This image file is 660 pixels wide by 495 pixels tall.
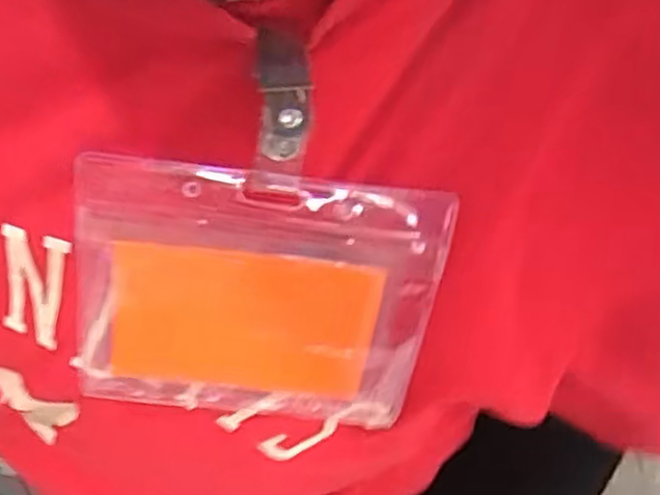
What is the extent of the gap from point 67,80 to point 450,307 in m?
0.122

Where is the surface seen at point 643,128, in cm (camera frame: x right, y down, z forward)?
(7.9, -3.0, 19.0)

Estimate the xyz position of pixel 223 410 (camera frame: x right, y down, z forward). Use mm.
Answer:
(-36, 55, 242)

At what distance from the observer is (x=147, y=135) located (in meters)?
0.188

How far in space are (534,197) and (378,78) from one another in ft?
0.183

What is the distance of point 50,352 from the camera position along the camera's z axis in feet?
0.784

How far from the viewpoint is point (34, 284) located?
0.224 m

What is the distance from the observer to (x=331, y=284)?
0.206m

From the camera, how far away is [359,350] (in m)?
0.218

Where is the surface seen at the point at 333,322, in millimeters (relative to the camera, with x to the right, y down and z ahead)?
(1, 22, 213)

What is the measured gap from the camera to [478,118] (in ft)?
0.607

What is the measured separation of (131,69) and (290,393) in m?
0.112

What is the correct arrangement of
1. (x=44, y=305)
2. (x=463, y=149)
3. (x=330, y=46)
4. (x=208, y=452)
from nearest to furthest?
(x=330, y=46), (x=463, y=149), (x=44, y=305), (x=208, y=452)

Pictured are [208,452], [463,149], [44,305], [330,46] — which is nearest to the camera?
[330,46]

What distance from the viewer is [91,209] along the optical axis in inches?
7.46

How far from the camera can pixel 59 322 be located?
232 mm

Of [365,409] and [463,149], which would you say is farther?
[365,409]

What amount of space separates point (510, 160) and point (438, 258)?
0.032 m

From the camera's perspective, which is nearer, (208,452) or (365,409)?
(365,409)

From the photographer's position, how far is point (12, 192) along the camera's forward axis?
7.96 inches

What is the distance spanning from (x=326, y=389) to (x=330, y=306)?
3.4 cm

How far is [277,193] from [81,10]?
6.7 cm

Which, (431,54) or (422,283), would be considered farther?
(422,283)
